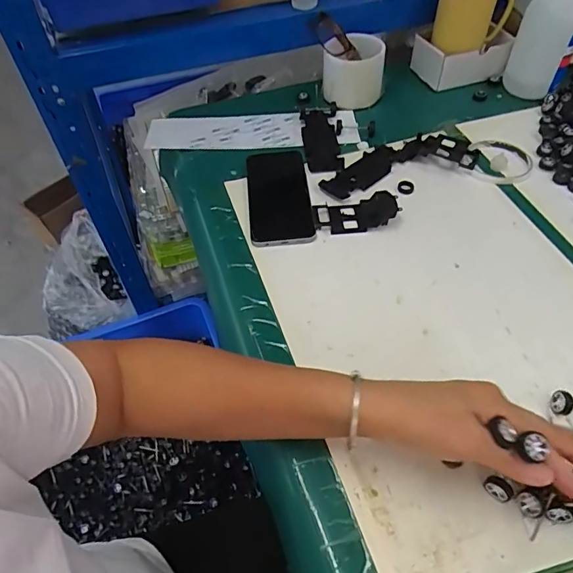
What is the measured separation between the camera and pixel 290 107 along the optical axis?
0.70m

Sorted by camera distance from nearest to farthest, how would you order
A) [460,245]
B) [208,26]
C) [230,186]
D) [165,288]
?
[460,245] → [230,186] → [208,26] → [165,288]

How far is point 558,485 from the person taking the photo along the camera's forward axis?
313 mm

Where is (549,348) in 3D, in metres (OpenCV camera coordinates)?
(0.245, 0.058, 0.436)

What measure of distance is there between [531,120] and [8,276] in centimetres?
176.8

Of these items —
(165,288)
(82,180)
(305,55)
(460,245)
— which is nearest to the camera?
(460,245)

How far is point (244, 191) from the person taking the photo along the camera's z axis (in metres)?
0.59

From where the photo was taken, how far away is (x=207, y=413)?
13.80 inches

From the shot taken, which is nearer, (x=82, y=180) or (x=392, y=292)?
(x=392, y=292)

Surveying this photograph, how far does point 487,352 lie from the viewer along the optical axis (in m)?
0.43

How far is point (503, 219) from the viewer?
0.55m

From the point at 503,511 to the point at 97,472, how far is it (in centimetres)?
90.9

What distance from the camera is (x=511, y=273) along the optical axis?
1.626 ft

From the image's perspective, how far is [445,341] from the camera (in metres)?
0.44

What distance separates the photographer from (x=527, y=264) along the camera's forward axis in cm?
50.3

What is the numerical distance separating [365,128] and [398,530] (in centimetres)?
50.1

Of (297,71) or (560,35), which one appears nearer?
(560,35)

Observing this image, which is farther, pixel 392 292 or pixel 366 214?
pixel 366 214

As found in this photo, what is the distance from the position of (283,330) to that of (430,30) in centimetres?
58.1

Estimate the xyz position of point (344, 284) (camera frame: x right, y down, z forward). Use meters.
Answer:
(0.061, -0.002, 0.487)

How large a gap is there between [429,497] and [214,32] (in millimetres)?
646

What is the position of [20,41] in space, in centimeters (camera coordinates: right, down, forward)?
(-33.8, -31.2, 59.3)

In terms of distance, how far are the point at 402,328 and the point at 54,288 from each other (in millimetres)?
1008
